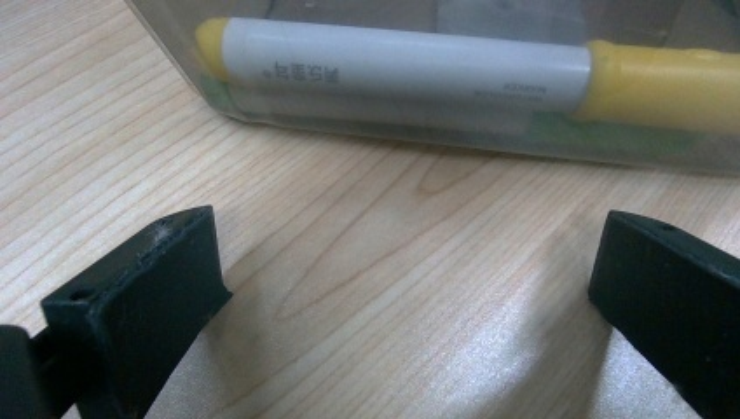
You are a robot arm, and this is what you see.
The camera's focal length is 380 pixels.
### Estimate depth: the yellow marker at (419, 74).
8.5 centimeters.

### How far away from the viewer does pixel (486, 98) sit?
8.9 centimeters.

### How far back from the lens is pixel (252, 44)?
8.8 centimeters.

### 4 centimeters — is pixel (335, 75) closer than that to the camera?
No.

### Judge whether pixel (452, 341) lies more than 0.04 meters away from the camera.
Yes.

